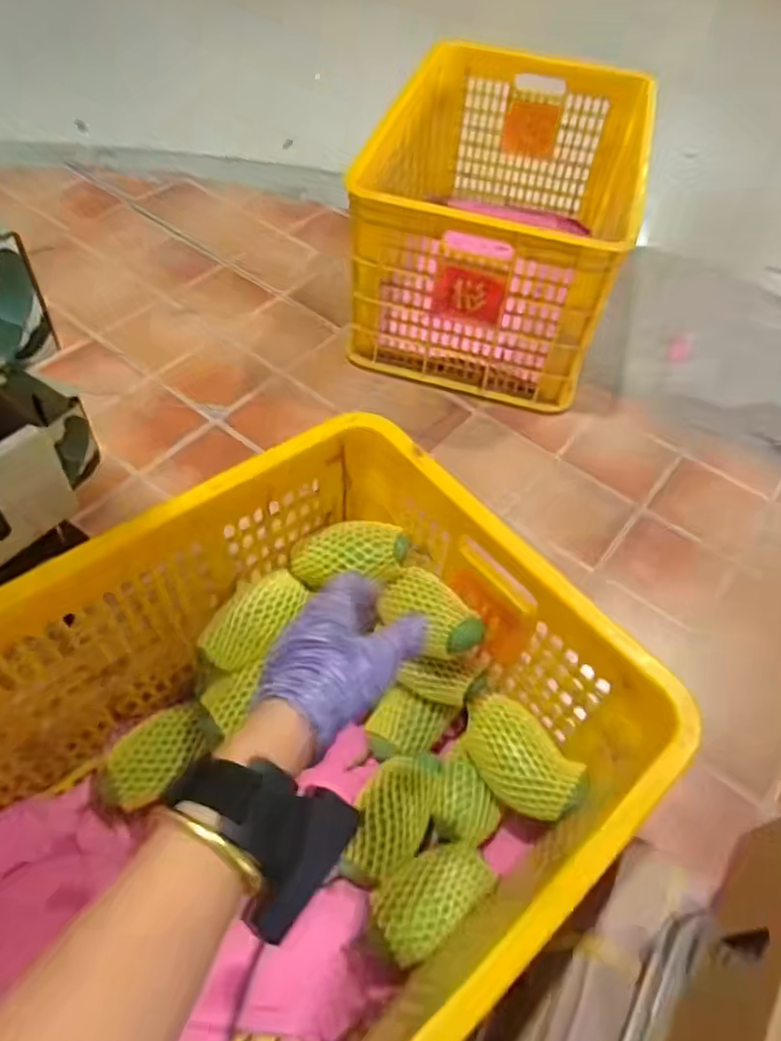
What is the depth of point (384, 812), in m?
0.625
